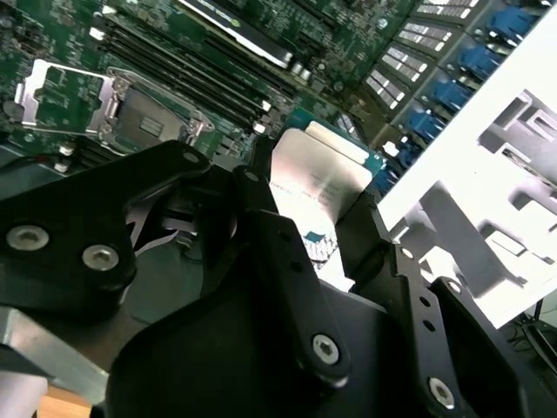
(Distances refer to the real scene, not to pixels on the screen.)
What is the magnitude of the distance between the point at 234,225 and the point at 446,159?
0.12 m

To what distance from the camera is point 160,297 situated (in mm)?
296

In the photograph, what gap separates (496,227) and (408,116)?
0.875 ft

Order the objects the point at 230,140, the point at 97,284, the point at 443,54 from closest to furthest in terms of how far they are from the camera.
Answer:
the point at 97,284
the point at 443,54
the point at 230,140

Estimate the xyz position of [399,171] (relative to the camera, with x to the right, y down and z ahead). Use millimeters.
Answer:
(73, -21, 208)

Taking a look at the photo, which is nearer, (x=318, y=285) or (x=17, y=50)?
(x=318, y=285)

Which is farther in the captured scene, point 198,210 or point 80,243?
point 198,210

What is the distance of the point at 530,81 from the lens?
152 mm

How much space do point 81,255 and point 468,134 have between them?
0.17 meters

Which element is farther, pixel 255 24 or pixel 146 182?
pixel 255 24

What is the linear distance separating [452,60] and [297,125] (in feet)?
0.35

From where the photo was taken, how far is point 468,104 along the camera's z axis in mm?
159

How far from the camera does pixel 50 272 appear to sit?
0.06 metres

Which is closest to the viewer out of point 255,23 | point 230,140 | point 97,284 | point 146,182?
point 97,284

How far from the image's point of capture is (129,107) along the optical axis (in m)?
0.31

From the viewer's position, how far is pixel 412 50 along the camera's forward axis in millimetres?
230

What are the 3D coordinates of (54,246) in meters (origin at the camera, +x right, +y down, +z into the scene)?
(-0.041, 0.007, 0.063)

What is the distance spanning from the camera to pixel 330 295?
0.09m

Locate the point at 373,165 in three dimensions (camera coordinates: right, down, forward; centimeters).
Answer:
(4.2, -1.8, 15.0)

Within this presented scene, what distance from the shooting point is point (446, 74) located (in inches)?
7.38

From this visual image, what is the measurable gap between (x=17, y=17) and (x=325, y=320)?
349 mm

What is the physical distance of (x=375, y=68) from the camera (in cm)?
28.0

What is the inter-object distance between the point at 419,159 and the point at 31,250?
165 millimetres
